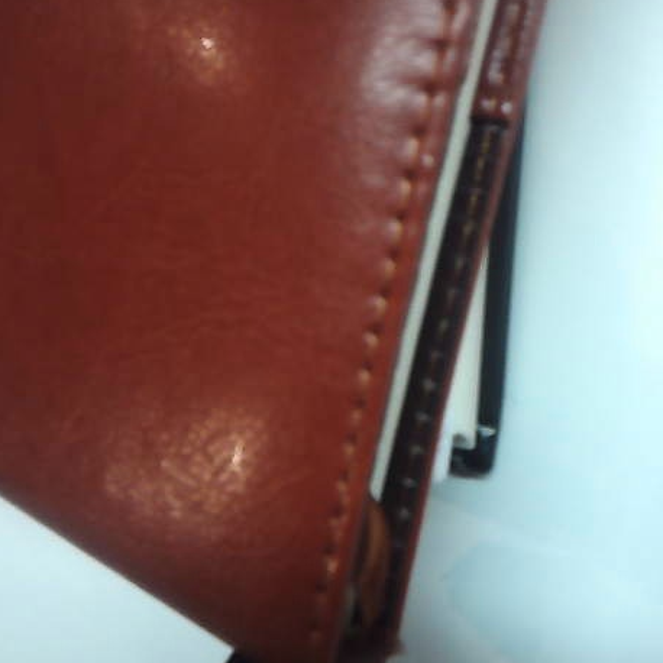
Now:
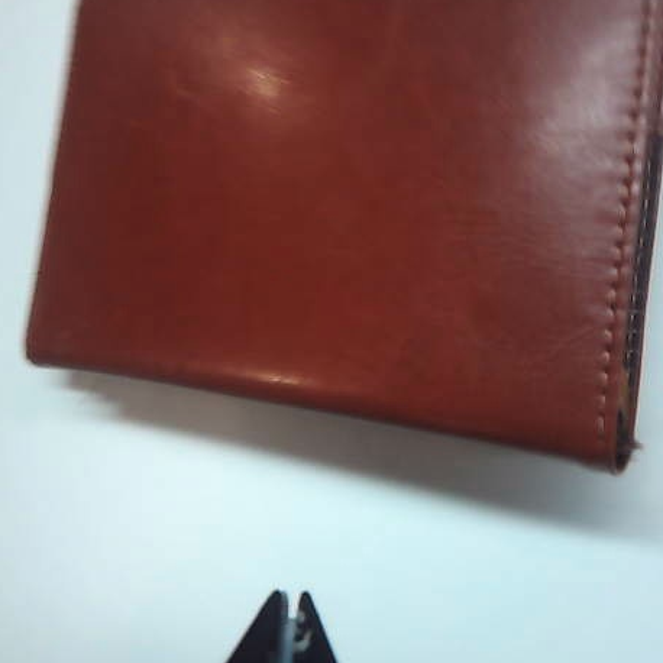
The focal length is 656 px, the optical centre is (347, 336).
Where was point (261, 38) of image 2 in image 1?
out of view
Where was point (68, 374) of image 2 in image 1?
out of view
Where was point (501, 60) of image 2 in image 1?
out of view
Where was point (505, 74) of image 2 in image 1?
out of view
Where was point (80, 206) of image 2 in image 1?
out of view
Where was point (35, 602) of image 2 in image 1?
out of view
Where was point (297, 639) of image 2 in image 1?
on the gripper
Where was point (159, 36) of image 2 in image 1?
out of view
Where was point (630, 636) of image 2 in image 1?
out of view
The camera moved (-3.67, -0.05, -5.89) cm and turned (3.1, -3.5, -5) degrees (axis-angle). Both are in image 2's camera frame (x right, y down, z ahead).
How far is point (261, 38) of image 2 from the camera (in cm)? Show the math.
Same point in image 1: out of view, so can't triangulate
Depth by eye ≈ 19.4 cm
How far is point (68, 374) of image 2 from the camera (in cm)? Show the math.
Same point in image 1: out of view, so can't triangulate
Depth by eye ≈ 31.2 cm
